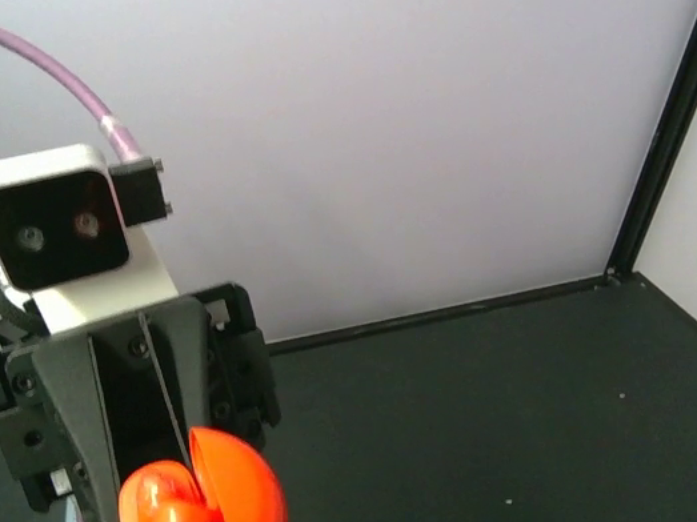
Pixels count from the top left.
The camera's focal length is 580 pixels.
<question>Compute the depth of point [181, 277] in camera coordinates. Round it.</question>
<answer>Around 0.74 m.</answer>
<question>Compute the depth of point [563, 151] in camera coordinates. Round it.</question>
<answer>Around 0.81 m.</answer>
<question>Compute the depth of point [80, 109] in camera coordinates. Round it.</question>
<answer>Around 0.58 m.</answer>
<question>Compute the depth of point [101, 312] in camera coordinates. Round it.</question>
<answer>Around 0.21 m.</answer>
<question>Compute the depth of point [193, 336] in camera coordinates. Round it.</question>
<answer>Around 0.19 m.</answer>
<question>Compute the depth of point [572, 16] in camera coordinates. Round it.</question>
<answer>Around 0.69 m.</answer>
